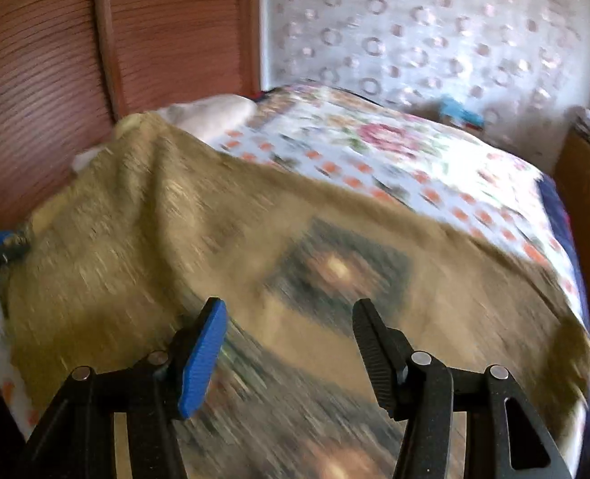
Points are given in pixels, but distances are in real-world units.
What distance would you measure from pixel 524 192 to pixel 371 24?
4.654 ft

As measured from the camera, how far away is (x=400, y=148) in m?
0.946

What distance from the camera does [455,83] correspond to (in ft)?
4.618

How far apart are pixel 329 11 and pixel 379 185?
1.861 meters

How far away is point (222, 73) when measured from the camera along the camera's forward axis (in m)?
1.018

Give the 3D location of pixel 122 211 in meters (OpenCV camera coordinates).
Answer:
(-0.189, -0.030, 0.267)

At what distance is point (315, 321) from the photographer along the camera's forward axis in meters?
0.197

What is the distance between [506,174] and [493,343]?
105.3 centimetres

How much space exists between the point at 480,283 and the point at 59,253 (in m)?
0.427

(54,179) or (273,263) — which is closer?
(273,263)

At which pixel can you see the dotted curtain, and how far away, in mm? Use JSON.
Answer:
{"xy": [404, 17], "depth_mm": 1263}

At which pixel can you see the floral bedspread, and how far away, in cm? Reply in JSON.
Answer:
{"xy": [386, 143], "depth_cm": 96.8}

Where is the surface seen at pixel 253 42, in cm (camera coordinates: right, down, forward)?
(-19.4, -93.0, 108.1)

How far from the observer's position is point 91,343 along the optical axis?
0.169 metres

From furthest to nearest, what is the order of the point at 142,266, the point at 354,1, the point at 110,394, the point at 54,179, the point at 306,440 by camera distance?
the point at 354,1 > the point at 54,179 > the point at 142,266 > the point at 306,440 > the point at 110,394

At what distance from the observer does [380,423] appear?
5.56 inches

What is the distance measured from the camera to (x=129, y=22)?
21.41 inches

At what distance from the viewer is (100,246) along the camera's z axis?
23.6 cm

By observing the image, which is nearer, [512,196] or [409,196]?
[409,196]
